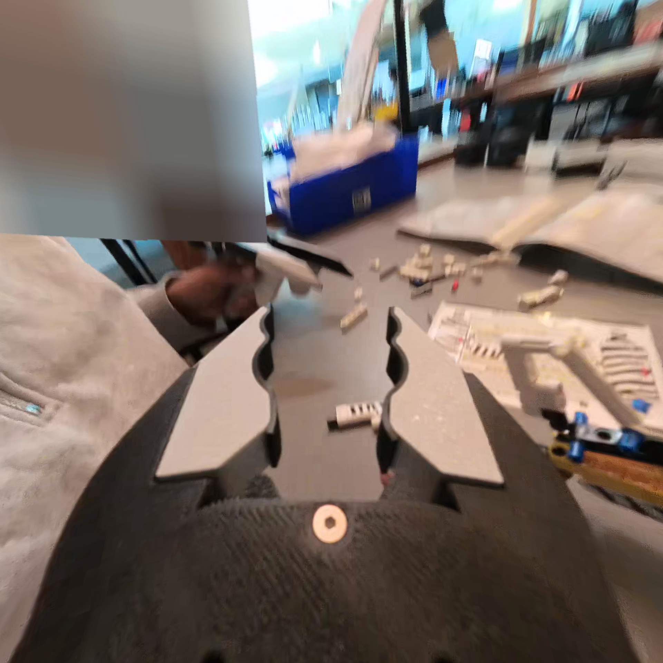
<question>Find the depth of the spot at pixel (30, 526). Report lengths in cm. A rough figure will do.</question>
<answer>13 centimeters</answer>
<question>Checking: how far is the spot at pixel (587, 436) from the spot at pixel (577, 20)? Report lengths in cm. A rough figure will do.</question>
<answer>645 centimeters</answer>
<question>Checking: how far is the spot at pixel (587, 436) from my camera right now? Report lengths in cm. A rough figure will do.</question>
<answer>11 centimeters</answer>
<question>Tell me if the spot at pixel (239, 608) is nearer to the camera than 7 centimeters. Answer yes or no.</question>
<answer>yes</answer>
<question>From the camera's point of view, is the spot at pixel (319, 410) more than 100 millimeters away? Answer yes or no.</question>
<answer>yes</answer>
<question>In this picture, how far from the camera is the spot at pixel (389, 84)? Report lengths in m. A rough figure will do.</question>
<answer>3.87 meters</answer>
